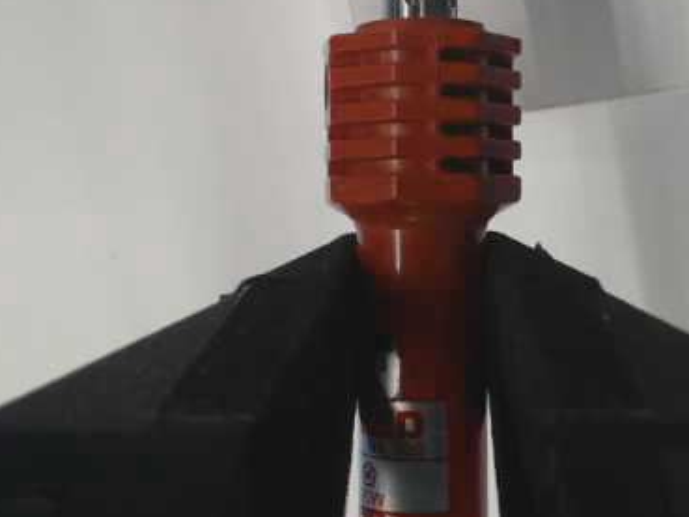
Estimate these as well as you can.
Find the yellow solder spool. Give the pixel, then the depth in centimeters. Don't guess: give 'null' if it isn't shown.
null
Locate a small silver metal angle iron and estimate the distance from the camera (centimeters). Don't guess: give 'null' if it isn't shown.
null
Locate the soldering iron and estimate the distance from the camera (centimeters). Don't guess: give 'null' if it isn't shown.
[426, 167], 14 cm
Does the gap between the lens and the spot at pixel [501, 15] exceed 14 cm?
yes
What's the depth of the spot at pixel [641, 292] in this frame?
22 cm
